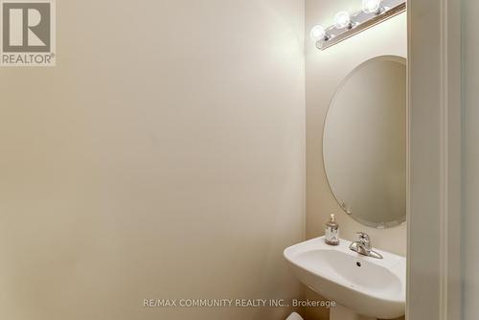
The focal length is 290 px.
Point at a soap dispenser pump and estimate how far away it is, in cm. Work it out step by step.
Position in the image: (331, 231)
Edge pixels: (331, 244), (332, 214)
Span in pixels = sqrt((332 - 331)^2 + (244 - 214)^2) = 30 px
Physical span: about 15.2 cm
Depth = focal length * physical span / span in pixels = 290 * 15.2 / 30 = 146.9 cm
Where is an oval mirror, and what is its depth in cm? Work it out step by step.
Position in the image: (369, 142)
Edge pixels: (367, 224), (371, 59)
Span in pixels = sqrt((371 - 367)^2 + (224 - 59)^2) = 165 px
Physical span: about 76.5 cm
Depth = focal length * physical span / span in pixels = 290 * 76.5 / 165 = 134.5 cm
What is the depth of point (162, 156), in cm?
144.4
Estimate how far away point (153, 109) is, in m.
1.429
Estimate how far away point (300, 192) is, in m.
1.694
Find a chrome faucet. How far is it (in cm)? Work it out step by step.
Position in the image: (364, 246)
Edge pixels: (356, 233), (381, 258)
Span in pixels = sqrt((381 - 356)^2 + (258 - 233)^2) = 35 px
Physical span: about 16.0 cm
Depth = focal length * physical span / span in pixels = 290 * 16.0 / 35 = 132.6 cm
